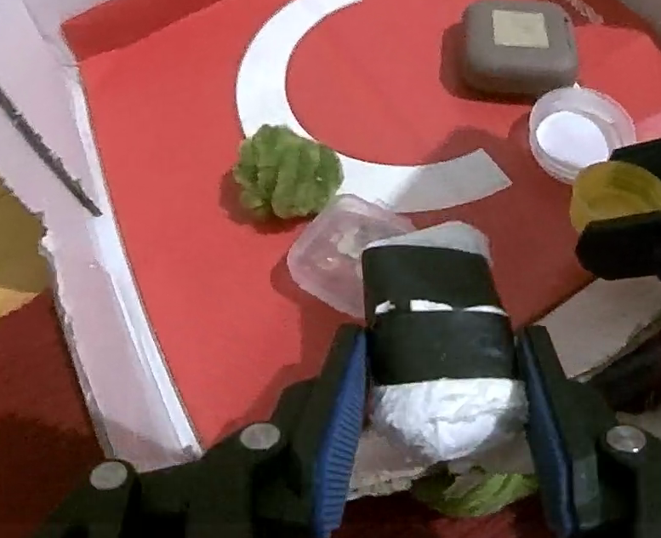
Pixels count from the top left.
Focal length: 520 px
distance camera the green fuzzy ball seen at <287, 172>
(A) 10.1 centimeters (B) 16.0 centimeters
(B) 16.0 centimeters
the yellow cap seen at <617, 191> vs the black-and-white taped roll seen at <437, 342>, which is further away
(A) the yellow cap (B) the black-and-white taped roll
(A) the yellow cap
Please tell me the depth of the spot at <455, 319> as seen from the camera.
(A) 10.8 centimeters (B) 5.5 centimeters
(A) 10.8 centimeters
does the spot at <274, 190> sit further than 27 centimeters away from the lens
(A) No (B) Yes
(A) No
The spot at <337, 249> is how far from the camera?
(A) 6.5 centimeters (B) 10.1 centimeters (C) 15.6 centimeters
(C) 15.6 centimeters
